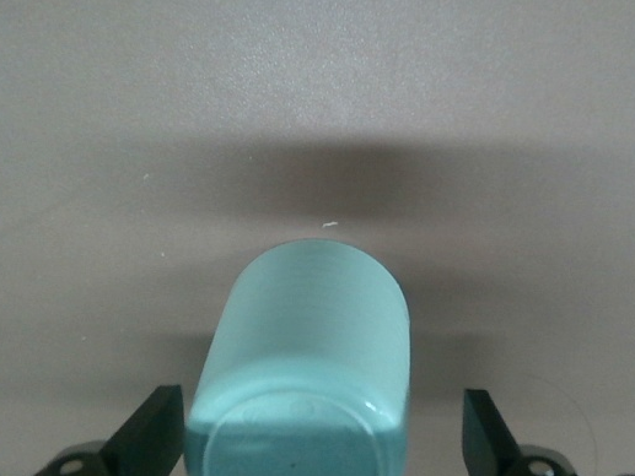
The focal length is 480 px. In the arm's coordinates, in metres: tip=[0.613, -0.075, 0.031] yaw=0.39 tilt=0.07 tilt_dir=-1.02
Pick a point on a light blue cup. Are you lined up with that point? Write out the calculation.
Light blue cup: at (297, 434)
Going straight down, the gripper lands at: (328, 400)
Offset right in the picture: about -0.005 m
Offset up in the picture: about 0.016 m (measured parallel to the ground, though from here the point appears below the landing spot)
Picture right, in the arm's axes = (cos(yaw), sin(yaw)) = (cos(0.39), sin(0.39)) = (0.925, 0.380)
Picture up, in the arm's axes = (-sin(yaw), cos(yaw)) = (-0.380, 0.925)
Move = offset right * picture right + offset up * picture up = -0.005 * (0.925, 0.380) + 0.016 * (-0.380, 0.925) = (-0.011, 0.013) m
Target = tip + move = (0.613, -0.075) + (-0.011, 0.013) = (0.602, -0.062) m
Distance to move = sqrt((-0.011)^2 + 0.013^2) = 0.017 m
Lined up (within 0.02 m)? 0.017 < 0.02, so yes
